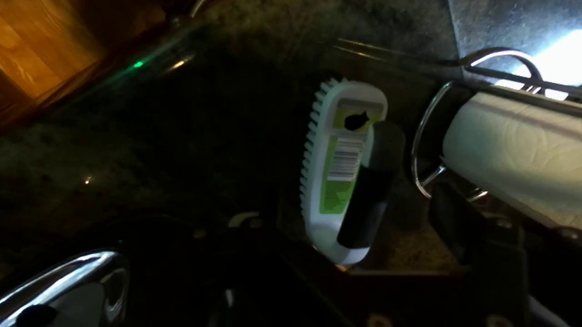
Prompt: I want to know how far the paper towel roll seen at [519, 150] is from the camera. (in centimeters) Number only.
Response: 20.2

Prompt: how about the brush seen at [318, 200], is it farther than 40 cm from the camera
(yes/no)
Response: No

Prompt: What's the range from the camera to point [461, 18], in centimeters? Number only.
Response: 21.7

Prompt: Which is the more distant of point [24, 127] and point [74, 73]?
Response: point [74, 73]

Prompt: Range to point [313, 184], in centimeters? Number only.
Response: 20.7

